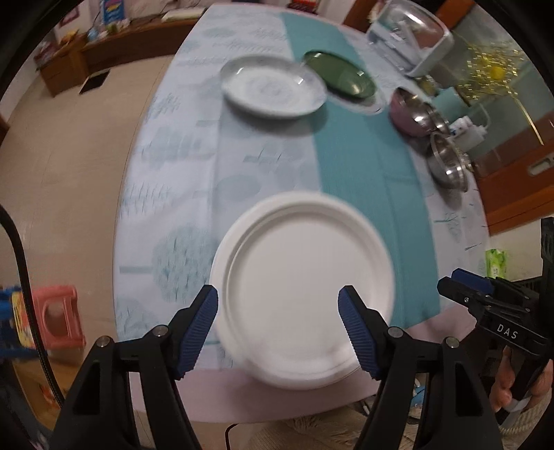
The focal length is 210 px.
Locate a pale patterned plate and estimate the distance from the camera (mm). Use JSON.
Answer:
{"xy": [274, 87], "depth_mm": 287}

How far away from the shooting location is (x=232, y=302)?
0.215 metres

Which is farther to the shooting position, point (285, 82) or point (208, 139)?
point (285, 82)

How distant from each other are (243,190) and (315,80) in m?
0.256

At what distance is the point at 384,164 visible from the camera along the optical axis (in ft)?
0.992

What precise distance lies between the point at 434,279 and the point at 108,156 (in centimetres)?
53.8

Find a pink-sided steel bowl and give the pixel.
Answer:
(412,113)

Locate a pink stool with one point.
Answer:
(59, 317)

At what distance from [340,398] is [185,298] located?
238 millimetres

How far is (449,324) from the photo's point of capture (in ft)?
0.913

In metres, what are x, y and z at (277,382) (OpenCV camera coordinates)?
(0.001, 0.166, 0.200)

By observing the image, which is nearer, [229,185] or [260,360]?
[260,360]

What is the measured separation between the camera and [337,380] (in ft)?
0.698

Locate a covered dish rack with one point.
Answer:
[409,35]

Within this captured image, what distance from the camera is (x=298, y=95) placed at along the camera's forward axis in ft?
0.964

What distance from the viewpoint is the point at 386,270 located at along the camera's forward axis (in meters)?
0.238

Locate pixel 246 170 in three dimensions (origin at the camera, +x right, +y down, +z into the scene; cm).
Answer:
(-3.6, -7.7, 24.7)

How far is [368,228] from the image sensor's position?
25.1 cm

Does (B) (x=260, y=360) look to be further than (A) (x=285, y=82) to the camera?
No

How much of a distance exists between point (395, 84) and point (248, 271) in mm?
577

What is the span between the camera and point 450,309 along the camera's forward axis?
0.285 metres

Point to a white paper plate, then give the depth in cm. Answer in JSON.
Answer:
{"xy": [305, 287], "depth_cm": 23.2}

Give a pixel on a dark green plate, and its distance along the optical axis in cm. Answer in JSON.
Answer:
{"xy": [339, 73], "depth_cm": 33.9}
